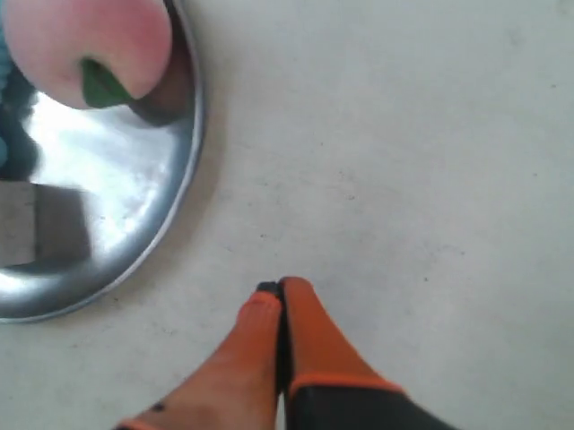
If I'm looking through this camera, how far away is the surface at (510,116)?
229 millimetres

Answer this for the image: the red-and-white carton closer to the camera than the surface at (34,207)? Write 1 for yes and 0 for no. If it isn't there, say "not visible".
not visible

Which of the surface at (344,27) and the surface at (42,189) is at the greater distance from the camera?
the surface at (42,189)

